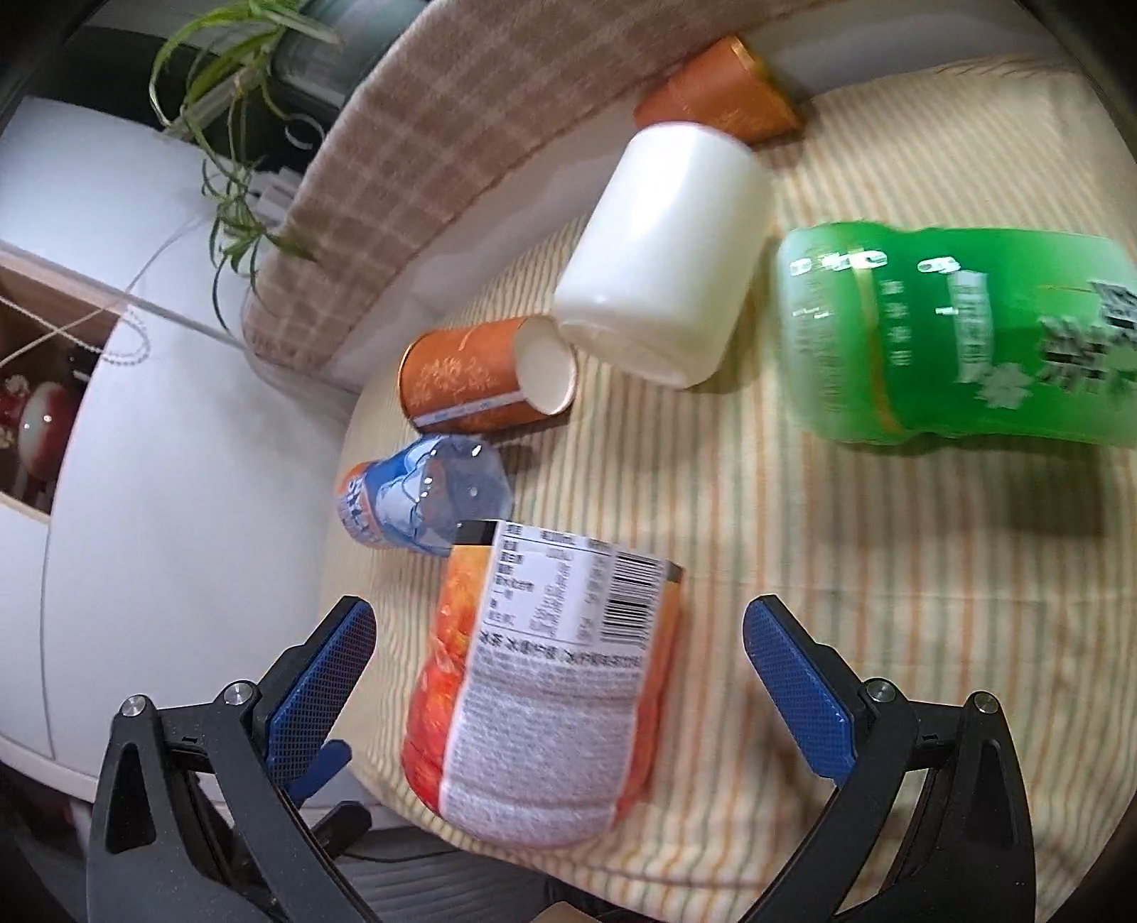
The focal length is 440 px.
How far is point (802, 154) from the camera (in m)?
0.16
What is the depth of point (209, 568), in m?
0.39
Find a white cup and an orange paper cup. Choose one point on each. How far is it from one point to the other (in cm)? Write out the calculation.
White cup: pixel (657, 277), depth ≈ 13.1 cm
Orange paper cup: pixel (499, 373), depth ≈ 20.0 cm
Offset in the image plane ≈ 6.3 cm
Depth offset = 20.0 − 13.1 = 6.9 cm
Straight-line distance = √(offset in the image plane² + depth offset²) = √(6.3² + 6.9²) = 9.3 cm
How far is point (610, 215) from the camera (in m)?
0.14
